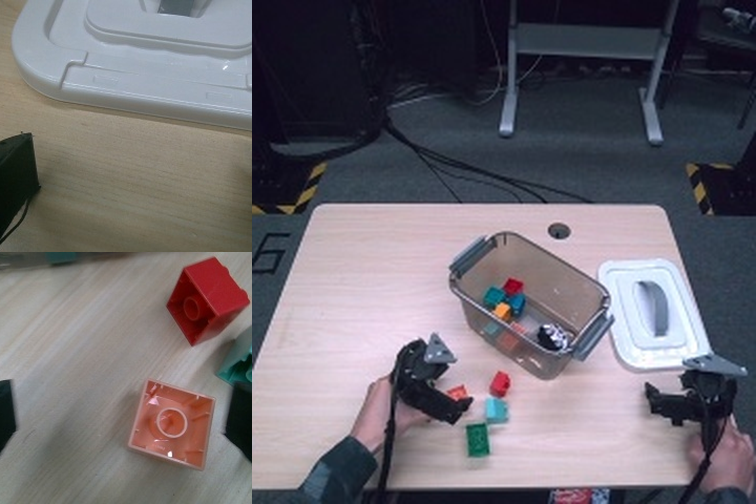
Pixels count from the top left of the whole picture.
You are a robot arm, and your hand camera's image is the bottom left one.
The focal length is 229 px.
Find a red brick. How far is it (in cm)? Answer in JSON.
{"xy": [207, 299], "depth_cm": 10.9}
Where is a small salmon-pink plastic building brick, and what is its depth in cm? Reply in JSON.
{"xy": [170, 423], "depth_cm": 11.3}
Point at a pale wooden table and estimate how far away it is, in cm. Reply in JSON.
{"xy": [35, 357], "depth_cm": 13.3}
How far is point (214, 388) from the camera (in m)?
0.13
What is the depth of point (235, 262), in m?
0.15
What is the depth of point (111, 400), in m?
0.12
